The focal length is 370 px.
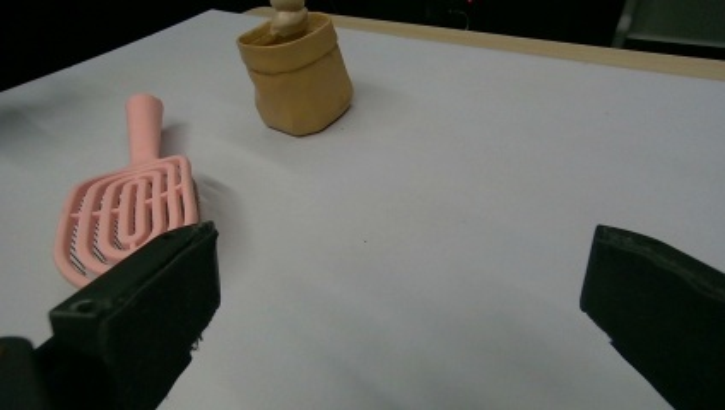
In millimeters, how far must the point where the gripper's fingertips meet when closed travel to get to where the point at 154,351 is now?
68

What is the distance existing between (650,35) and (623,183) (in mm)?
1558

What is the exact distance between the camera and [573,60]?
35.2 cm

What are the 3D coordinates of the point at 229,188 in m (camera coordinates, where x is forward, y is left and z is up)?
(0.273, 0.097, 0.012)

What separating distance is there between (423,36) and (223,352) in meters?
0.398

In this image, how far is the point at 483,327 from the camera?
6.91 inches

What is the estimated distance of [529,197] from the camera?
0.231 metres

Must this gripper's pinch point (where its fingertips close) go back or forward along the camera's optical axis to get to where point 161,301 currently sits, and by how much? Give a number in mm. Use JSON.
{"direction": "back", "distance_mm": 46}

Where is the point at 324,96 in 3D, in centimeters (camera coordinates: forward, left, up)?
(29.7, 3.0, 8.6)

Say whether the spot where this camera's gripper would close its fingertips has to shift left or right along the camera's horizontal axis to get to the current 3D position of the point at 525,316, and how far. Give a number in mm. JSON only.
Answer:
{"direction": "right", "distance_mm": 69}

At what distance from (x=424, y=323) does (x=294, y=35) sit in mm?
251

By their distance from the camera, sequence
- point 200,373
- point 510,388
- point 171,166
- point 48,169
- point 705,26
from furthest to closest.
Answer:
point 705,26
point 48,169
point 171,166
point 200,373
point 510,388

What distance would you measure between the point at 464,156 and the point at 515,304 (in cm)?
12.1

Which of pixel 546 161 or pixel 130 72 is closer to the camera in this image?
pixel 546 161

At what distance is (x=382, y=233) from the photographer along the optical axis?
0.739 ft

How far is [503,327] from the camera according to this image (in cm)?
17.4

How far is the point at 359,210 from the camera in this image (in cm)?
24.1

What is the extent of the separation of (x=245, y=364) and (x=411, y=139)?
0.641ft

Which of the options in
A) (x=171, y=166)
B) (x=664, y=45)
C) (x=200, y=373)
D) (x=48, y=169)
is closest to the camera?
(x=200, y=373)

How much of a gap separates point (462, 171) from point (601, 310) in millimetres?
179

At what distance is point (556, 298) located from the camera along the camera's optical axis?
0.181 m

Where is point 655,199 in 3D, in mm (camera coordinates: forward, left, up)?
(218, -174, 3)

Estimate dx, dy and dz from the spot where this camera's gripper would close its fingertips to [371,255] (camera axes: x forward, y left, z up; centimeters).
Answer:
(10.2, 0.3, -2.3)

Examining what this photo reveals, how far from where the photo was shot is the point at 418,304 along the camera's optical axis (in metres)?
0.188

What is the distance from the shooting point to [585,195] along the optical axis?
227 millimetres

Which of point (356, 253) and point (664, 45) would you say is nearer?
point (356, 253)

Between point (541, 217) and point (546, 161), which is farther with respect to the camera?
point (546, 161)
